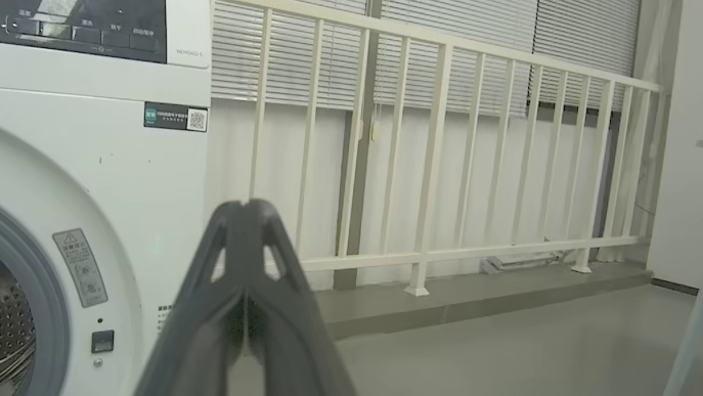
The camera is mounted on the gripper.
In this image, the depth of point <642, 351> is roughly 197.1 centimetres.
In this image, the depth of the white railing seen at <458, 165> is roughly 217.7 centimetres.
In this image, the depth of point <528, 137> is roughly 243.5 centimetres.
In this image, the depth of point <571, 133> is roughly 265.1 centimetres.
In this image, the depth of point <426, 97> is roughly 198.9 centimetres.
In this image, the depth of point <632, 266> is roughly 299.9 centimetres.
